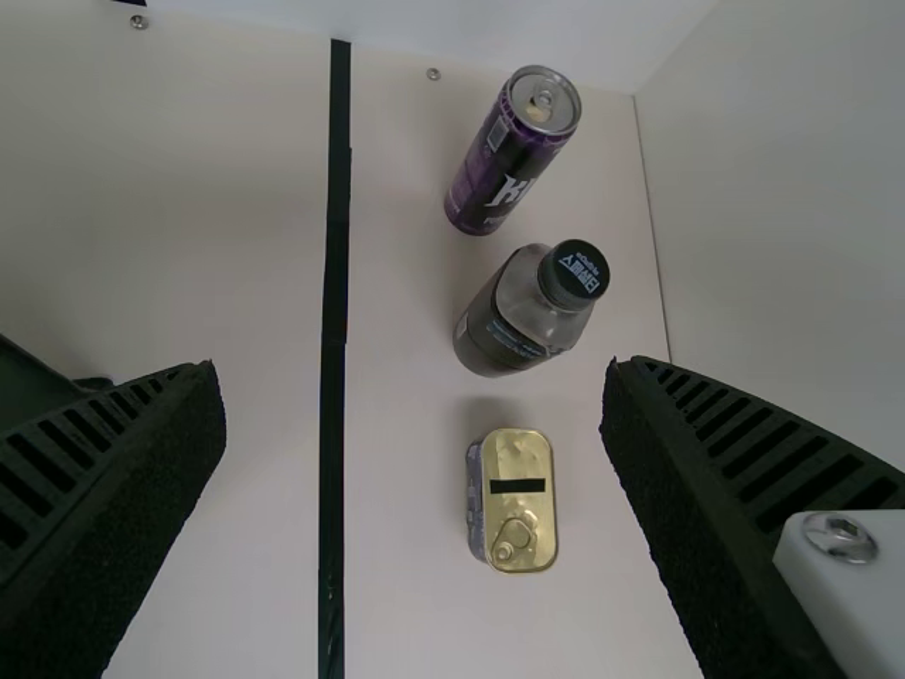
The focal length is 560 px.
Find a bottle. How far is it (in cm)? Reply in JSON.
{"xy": [529, 314], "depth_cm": 34.8}
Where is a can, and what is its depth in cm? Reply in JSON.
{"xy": [532, 119], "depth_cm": 36.4}
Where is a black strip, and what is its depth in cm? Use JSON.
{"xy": [331, 633], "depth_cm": 38.3}
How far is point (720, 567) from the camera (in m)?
0.07
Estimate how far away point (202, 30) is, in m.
0.48
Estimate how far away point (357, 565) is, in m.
0.40
